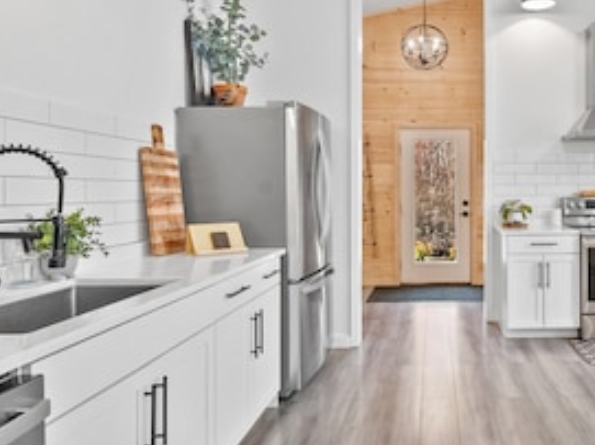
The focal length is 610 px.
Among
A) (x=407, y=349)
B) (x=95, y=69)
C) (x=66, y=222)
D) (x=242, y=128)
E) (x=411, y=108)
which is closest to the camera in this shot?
(x=66, y=222)

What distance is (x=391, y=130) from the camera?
7.37m

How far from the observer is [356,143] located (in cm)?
438

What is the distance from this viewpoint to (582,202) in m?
4.65

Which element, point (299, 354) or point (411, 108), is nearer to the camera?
point (299, 354)

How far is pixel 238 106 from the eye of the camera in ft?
11.8

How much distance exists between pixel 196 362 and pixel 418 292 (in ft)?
16.4

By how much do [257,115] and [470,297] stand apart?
12.9ft

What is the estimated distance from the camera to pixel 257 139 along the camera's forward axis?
343 cm

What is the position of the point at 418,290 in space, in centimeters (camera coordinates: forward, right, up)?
(713, 145, -80)

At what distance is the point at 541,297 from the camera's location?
4.41m

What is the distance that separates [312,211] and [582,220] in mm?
2400

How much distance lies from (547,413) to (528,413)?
10 cm

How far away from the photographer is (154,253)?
10.5 ft

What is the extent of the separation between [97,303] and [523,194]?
366 cm

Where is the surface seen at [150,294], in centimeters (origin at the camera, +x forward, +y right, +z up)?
(201, -41, -21)

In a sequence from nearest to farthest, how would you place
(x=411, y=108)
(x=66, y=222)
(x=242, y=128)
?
(x=66, y=222), (x=242, y=128), (x=411, y=108)

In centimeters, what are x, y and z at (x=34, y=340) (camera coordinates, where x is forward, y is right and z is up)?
(144, -51, -24)

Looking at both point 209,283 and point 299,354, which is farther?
point 299,354

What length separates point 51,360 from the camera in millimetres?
1482

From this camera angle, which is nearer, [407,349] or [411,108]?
[407,349]

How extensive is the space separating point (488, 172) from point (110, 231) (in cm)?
317

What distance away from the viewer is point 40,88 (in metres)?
2.45
